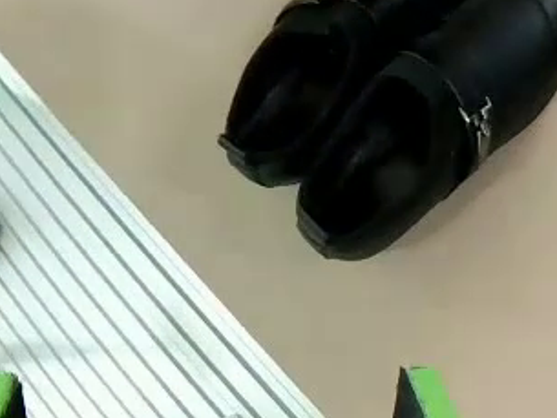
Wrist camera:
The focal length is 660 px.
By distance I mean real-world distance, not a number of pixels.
(1) Now find how far the point at (472, 393) is from the point at (459, 382).
Solution: 1.2 centimetres.
(2) Now find how far the point at (526, 278) is from the point at (154, 101).
Solution: 31.5 centimetres.
(3) Now find how far the point at (472, 369) is from the point at (273, 263).
Solution: 16.5 centimetres.
(4) From where the camera stands, is the point at (472, 393) or the point at (154, 101) closer?
Solution: The point at (472, 393).
(5) What's farther from the viewpoint: the point at (238, 407) or the point at (472, 369)?
Solution: The point at (238, 407).
(6) Can you tell how far the point at (526, 278) is from the camera?
Solution: 43.2 centimetres.
